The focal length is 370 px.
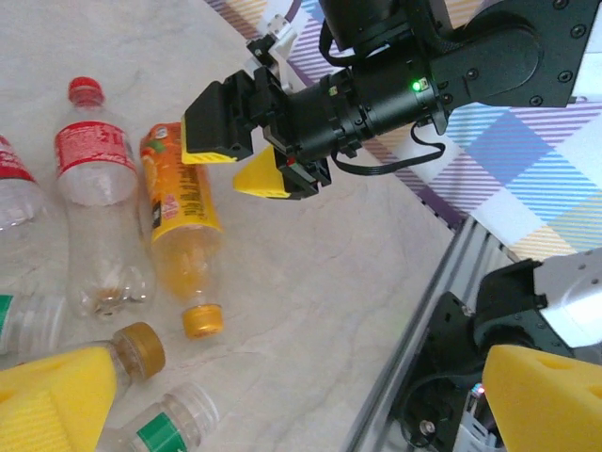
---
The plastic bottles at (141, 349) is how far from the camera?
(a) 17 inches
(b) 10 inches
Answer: (b) 10 inches
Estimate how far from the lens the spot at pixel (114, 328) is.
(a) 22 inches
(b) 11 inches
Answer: (b) 11 inches
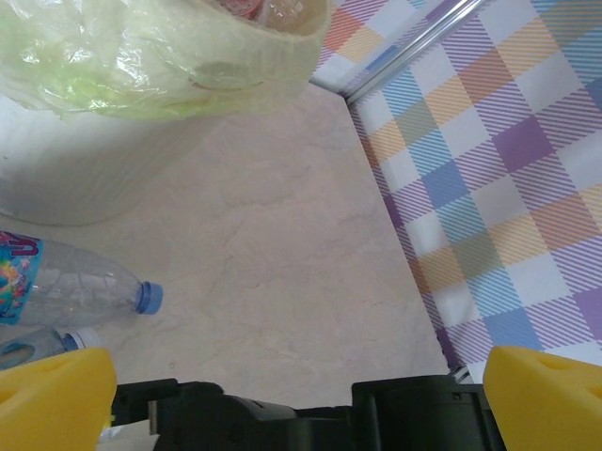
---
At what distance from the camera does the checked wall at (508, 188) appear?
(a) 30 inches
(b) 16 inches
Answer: (a) 30 inches
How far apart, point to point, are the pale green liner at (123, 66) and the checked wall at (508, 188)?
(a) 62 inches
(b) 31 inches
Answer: (b) 31 inches
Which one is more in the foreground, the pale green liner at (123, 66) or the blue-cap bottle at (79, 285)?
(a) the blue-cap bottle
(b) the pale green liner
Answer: (b) the pale green liner
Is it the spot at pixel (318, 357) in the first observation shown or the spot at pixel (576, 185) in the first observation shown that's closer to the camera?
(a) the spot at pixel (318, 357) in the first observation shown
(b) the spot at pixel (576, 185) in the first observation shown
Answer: (a) the spot at pixel (318, 357) in the first observation shown
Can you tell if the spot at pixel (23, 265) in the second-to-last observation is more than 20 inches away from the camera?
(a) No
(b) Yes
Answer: (a) No
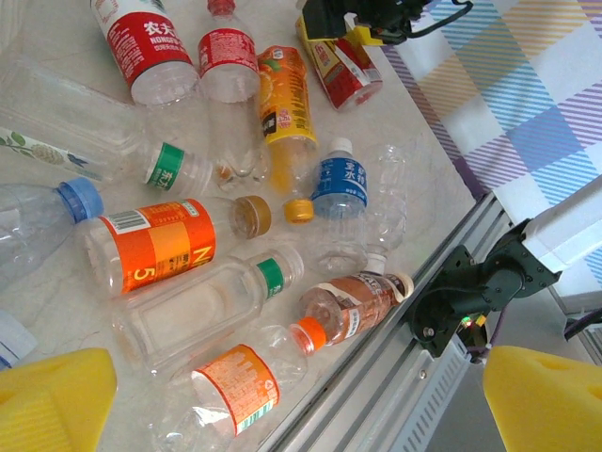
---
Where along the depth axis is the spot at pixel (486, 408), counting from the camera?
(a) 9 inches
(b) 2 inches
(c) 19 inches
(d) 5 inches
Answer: (c) 19 inches
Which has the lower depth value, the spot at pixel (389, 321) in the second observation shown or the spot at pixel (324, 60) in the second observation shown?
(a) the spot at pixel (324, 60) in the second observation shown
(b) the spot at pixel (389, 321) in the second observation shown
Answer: (b) the spot at pixel (389, 321) in the second observation shown
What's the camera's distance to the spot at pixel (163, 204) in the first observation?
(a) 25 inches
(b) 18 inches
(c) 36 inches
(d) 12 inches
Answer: (d) 12 inches
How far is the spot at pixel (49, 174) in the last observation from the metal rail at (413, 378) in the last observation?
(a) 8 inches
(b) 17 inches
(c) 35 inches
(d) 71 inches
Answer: (b) 17 inches
